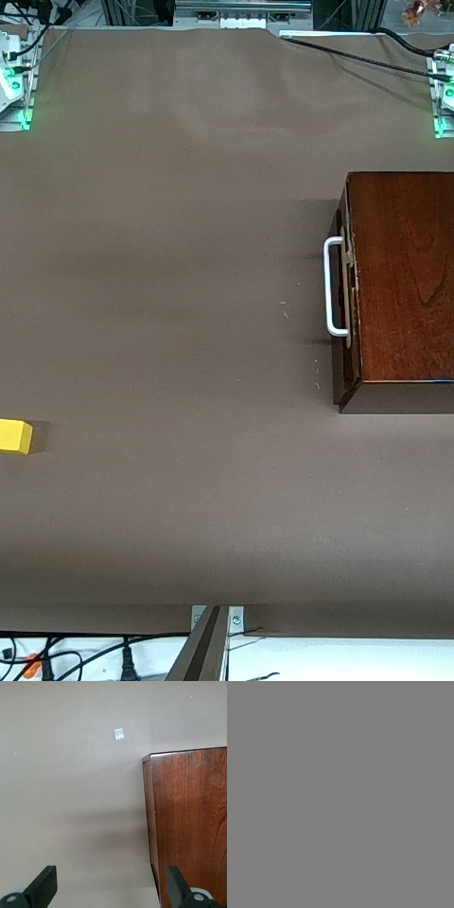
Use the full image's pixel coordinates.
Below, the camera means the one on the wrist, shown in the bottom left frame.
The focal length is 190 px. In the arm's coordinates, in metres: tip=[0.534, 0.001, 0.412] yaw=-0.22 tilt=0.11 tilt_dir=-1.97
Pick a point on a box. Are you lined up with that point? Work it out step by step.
Box: pixel (215, 826)
Spot straight below the gripper: (123, 793)
Gap right in the picture ≈ 0.187 m
Gap up in the picture ≈ -0.035 m
Picture right, in the arm's axes = (cos(yaw), sin(yaw)) = (cos(-0.22), sin(-0.22)) = (0.976, -0.218)
Picture up, in the arm's axes = (-sin(yaw), cos(yaw)) = (0.218, 0.976)
Move = gap right × picture right + gap up × picture up = 0.187 × (0.976, -0.218) + (-0.035) × (0.218, 0.976) = (0.175, -0.075) m
Goal = tip + move = (0.534, 0.001) + (0.175, -0.075) = (0.709, -0.074) m
Distance to move = √(0.175² + (-0.075)²) = 0.190 m
Lined up (within 0.02 m)? 0.190 ≥ 0.02, so no
